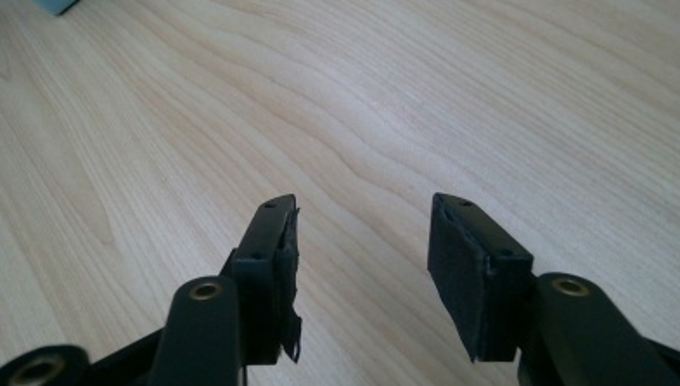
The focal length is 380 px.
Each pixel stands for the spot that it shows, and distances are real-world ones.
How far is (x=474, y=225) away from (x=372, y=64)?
12.8 cm

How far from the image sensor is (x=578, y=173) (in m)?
0.15

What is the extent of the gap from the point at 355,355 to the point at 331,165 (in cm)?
8.1

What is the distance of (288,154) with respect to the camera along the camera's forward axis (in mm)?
178

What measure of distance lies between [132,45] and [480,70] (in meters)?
0.20

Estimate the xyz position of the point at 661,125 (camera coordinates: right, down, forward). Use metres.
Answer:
(0.132, -0.028, 0.157)

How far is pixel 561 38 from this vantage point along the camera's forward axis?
177mm

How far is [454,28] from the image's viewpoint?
18.8 cm

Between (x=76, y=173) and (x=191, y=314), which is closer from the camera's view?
(x=191, y=314)

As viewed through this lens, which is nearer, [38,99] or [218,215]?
[218,215]

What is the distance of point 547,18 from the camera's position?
18.2cm

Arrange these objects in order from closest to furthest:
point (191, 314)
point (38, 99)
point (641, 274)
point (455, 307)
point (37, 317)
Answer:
point (191, 314)
point (455, 307)
point (641, 274)
point (37, 317)
point (38, 99)

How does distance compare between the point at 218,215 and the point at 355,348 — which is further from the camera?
the point at 218,215

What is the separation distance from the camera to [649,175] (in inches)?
5.94

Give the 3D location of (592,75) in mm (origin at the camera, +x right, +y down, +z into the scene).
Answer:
(112, -52, 169)

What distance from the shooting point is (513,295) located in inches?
2.80

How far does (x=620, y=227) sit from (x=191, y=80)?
211 mm

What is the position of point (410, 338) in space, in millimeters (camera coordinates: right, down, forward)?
(27, 56, 143)

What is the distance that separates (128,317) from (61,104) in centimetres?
13.5

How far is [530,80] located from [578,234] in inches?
2.84

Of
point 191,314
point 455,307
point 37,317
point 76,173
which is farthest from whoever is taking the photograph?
point 76,173

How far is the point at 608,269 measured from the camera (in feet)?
0.47

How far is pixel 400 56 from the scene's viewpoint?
188 millimetres
